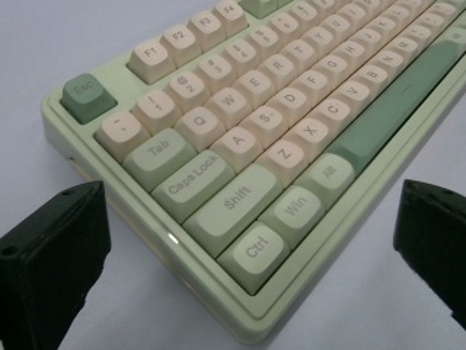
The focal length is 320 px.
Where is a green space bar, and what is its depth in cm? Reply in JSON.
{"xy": [363, 139], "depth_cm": 14.5}
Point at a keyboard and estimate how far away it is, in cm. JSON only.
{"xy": [246, 127], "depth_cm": 14.5}
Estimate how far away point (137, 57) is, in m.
0.155
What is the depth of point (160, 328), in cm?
12.4
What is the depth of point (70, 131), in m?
0.140
